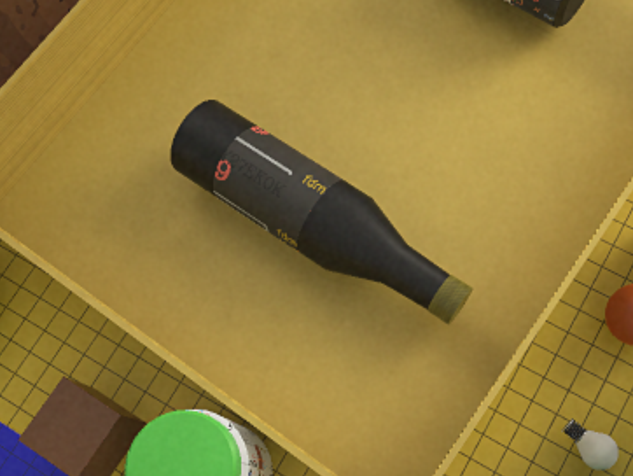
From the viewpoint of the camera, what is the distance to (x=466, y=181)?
54.3 cm

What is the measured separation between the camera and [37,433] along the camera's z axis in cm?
46.7

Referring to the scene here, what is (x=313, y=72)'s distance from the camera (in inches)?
23.32

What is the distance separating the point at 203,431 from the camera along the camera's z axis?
15.77 inches

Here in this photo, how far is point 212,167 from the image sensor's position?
1.681 ft

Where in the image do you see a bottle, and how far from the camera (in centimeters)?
[306,207], 48.7 centimeters

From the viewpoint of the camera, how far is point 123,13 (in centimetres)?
58.9

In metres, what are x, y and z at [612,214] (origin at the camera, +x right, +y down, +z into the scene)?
(0.186, -0.015, 0.446)

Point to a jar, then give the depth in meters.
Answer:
[196, 471], 0.393 meters

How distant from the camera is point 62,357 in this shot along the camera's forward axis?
1.755 feet

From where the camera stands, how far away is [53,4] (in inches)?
37.65
